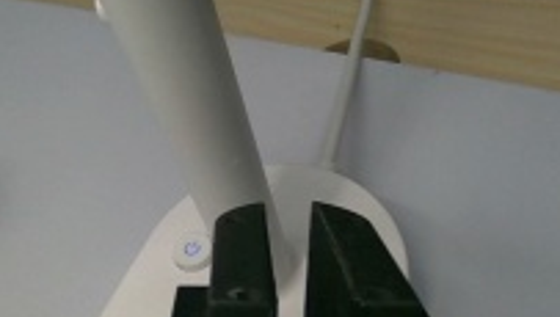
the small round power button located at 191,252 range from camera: 0.217 m
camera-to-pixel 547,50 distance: 0.321 m
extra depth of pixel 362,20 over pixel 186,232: 0.114 m
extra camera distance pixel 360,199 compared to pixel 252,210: 0.121 m
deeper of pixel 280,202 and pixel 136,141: Pixel 136,141
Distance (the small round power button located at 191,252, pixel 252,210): 0.120 m
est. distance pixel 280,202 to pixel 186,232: 0.037 m
